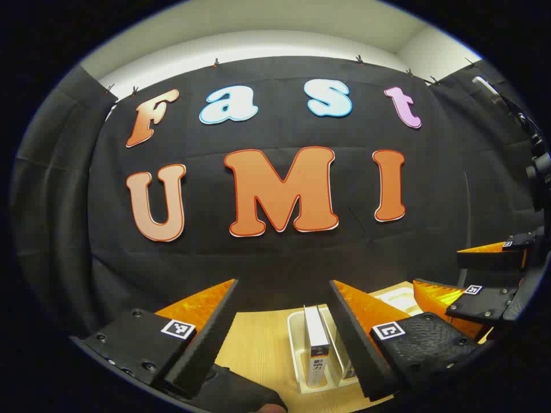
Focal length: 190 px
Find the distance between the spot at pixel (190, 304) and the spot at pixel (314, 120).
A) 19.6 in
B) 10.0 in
A
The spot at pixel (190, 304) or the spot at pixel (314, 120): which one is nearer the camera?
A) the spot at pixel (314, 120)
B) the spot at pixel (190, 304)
B
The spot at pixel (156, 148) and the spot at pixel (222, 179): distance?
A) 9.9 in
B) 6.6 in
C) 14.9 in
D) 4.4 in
A
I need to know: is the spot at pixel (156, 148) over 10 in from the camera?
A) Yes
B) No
A
